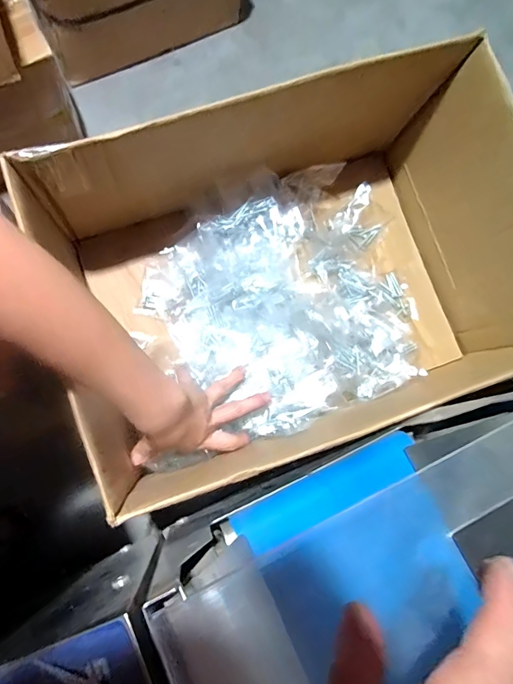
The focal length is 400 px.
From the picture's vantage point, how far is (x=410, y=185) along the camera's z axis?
2.118 ft

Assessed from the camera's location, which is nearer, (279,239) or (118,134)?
(118,134)

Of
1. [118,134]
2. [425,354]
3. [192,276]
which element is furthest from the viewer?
[425,354]

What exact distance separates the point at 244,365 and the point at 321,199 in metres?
0.30

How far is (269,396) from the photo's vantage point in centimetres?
51.7

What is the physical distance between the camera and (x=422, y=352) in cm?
65.2

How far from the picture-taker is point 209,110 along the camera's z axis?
1.361ft

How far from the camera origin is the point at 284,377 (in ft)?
1.70

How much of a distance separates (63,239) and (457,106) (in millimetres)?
535

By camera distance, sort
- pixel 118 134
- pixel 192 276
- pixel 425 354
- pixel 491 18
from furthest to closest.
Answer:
pixel 491 18
pixel 425 354
pixel 192 276
pixel 118 134

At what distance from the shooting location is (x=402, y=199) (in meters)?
0.66

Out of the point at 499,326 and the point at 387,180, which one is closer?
the point at 499,326

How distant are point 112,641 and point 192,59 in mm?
944

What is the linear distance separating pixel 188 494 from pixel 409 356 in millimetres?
416

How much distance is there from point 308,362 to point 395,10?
895 mm

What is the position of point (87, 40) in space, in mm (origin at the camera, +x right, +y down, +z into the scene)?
(-304, -531, 673)

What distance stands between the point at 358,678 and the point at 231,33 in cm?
99.9

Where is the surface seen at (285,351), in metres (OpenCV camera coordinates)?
(0.033, 0.014, 0.530)

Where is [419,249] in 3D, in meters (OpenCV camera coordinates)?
(0.254, -0.148, 0.672)

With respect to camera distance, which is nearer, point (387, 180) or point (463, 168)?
point (463, 168)

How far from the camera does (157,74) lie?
78.9 cm

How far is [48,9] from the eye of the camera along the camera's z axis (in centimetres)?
60.4

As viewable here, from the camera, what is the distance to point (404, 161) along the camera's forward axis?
24.88 inches
